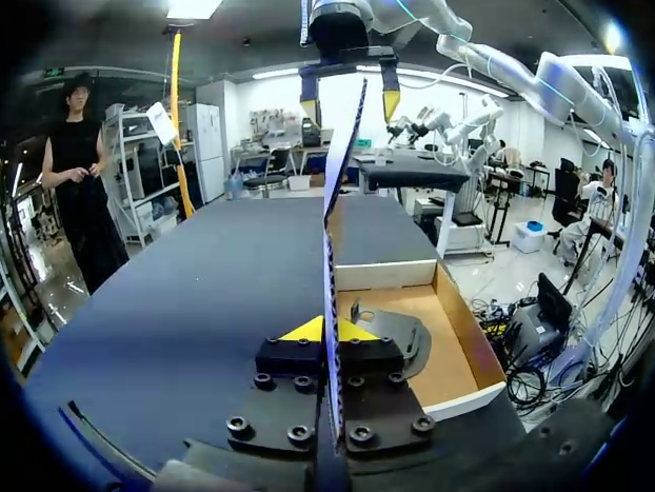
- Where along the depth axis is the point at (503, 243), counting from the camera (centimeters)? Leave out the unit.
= 183.6
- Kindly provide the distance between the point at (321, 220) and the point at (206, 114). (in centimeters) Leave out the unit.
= 429.0
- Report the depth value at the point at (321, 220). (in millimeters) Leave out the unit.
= 525
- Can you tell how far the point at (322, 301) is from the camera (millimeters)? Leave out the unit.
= 278
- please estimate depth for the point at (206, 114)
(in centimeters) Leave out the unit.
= 322.9
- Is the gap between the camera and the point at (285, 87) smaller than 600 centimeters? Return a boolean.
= True
